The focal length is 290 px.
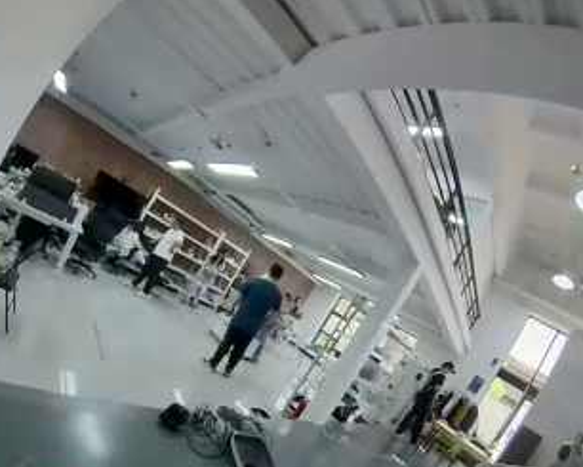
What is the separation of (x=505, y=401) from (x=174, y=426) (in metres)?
8.329

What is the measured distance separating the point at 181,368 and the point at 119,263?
384.6 centimetres

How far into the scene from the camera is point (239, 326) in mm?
4021

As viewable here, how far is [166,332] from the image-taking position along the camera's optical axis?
4215 mm

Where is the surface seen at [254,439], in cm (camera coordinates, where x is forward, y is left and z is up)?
(173.1, 30.2, -147.5)

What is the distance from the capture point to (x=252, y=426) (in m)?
1.975

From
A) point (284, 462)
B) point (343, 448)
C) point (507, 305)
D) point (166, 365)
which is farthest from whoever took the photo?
point (507, 305)

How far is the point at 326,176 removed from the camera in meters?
3.627

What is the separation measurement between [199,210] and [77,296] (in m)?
3.455

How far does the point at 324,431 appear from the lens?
112.03 inches

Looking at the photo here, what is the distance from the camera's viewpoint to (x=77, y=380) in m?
1.884

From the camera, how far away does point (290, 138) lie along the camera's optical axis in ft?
10.890

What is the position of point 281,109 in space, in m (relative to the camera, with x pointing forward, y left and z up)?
(2.923, 0.107, 1.220)

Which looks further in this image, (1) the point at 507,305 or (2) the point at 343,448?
(1) the point at 507,305

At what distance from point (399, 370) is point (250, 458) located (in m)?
3.359

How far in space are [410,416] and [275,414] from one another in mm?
2901

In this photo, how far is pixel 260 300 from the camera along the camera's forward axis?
4.092m

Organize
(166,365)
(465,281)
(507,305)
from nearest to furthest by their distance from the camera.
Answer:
1. (166,365)
2. (465,281)
3. (507,305)

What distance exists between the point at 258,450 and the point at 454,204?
13.233 ft

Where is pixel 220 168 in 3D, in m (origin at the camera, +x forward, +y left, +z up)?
(4.305, 1.017, 0.954)

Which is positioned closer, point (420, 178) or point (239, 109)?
point (420, 178)

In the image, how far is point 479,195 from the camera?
211.53 inches
